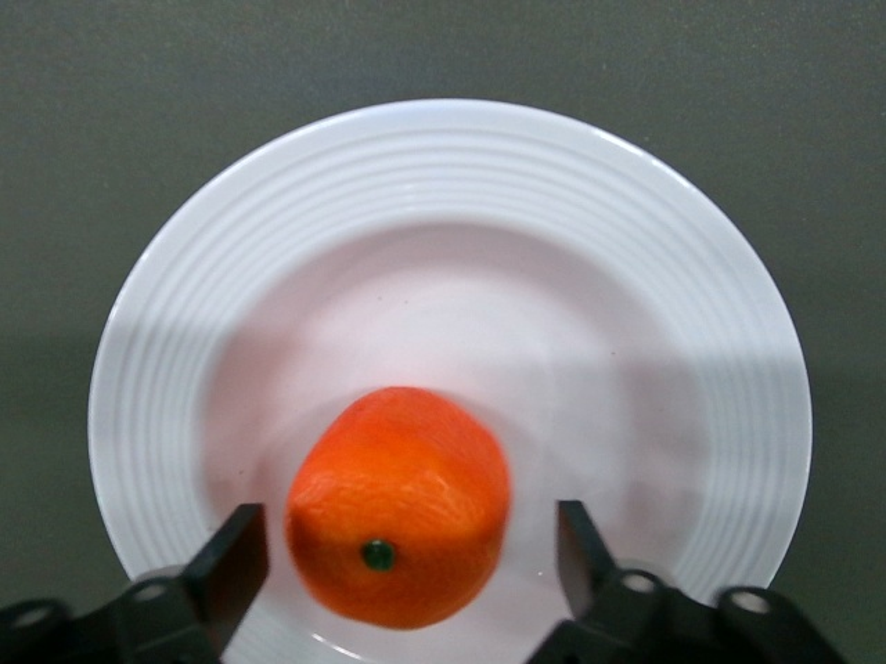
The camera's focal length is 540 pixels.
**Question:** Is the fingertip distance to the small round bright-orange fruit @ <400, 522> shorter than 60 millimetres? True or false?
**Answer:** true

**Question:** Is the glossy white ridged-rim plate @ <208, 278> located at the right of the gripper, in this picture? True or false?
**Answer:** false

